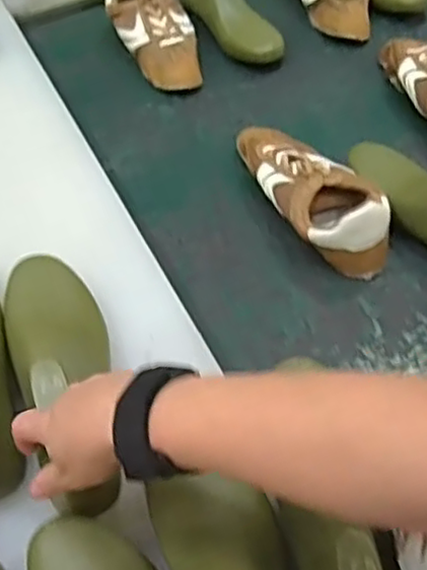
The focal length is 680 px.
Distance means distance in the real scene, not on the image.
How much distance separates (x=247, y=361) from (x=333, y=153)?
32.6cm

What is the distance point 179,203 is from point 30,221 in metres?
0.165

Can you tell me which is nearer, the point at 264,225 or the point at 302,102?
the point at 264,225

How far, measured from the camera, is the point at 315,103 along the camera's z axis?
901mm

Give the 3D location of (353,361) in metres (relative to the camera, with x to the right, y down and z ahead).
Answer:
(0.131, 0.071, 0.633)

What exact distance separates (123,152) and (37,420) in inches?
18.65

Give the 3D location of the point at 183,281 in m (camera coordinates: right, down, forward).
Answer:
(-0.031, -0.004, 0.709)

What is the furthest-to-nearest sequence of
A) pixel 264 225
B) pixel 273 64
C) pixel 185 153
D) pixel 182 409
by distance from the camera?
pixel 273 64 → pixel 185 153 → pixel 264 225 → pixel 182 409

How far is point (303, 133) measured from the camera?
0.865m

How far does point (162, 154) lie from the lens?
838 mm

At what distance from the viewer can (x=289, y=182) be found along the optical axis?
724mm

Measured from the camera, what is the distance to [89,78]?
0.952 meters

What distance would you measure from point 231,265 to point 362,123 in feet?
0.958

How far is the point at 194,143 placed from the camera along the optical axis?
0.847 metres

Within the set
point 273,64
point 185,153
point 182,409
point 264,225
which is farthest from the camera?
point 273,64

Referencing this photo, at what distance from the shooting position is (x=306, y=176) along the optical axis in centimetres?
70.3

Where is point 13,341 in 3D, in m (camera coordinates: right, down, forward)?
(-0.165, 0.047, 0.568)

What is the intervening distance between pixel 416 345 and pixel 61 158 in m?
0.437

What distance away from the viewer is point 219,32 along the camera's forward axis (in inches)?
38.23

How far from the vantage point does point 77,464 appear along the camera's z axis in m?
0.404

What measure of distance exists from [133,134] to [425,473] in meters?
0.693

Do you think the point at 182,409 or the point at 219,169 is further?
the point at 219,169
